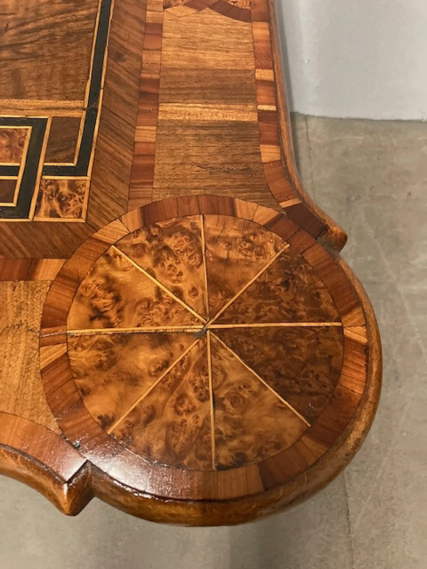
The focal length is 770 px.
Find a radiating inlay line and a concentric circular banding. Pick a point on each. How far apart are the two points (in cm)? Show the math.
Radiating inlay line: pixel (135, 330), depth ≈ 47.0 cm
Concentric circular banding: pixel (204, 349), depth ≈ 46.4 cm
Gap across the image ≈ 4.4 cm
Depth gap = 47.0 − 46.4 = 0.6 cm
Distance = √(gap across the image² + depth gap²) = √(4.4² + 0.6²) = 4.4 cm
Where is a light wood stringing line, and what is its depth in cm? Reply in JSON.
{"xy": [210, 399], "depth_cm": 45.1}
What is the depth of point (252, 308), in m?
0.476
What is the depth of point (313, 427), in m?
0.447
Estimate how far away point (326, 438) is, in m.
0.445
